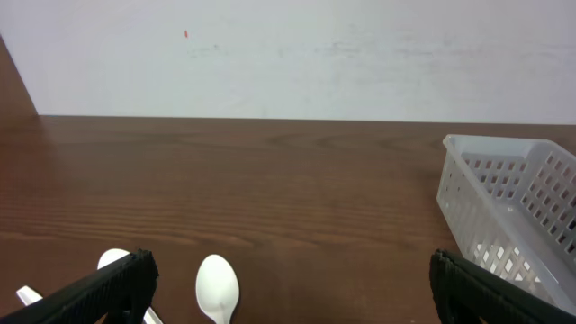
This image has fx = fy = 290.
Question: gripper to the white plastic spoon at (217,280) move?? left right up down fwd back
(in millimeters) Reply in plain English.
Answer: Should be 67 millimeters to the left, 145 millimeters down and 124 millimeters forward.

